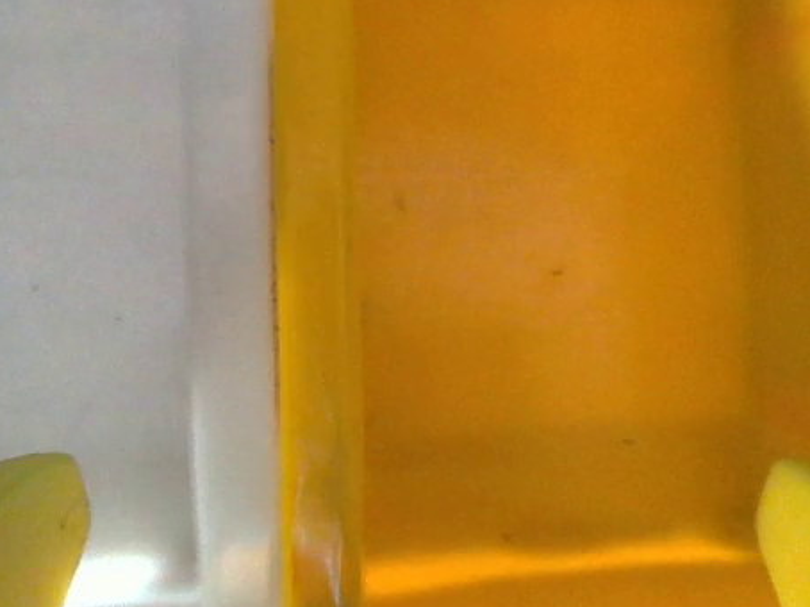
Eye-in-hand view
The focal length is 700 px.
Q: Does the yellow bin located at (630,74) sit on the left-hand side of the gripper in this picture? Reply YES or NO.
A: NO
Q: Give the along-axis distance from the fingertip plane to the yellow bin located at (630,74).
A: About 105 millimetres.
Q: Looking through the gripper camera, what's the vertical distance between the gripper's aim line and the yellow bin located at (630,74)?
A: Shift 31 millimetres up to line up.
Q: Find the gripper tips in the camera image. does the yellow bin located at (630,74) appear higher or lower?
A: The yellow bin located at (630,74) is higher in the camera image.
